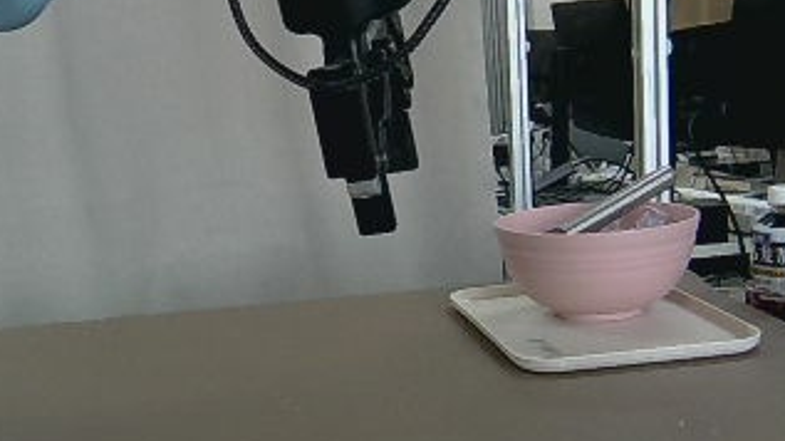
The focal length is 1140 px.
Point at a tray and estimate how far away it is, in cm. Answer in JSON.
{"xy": [682, 328], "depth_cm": 106.0}
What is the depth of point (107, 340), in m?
1.239
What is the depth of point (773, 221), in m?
1.145
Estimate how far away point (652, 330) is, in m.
1.068
